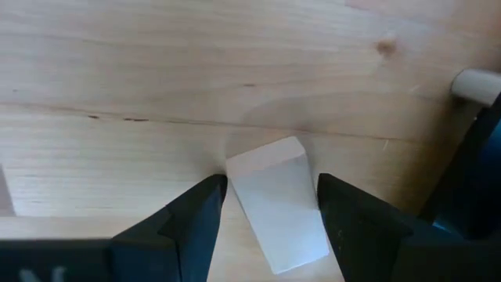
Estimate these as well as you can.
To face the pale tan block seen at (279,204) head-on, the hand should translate 0.1 cm to the right and 0.5 cm down.
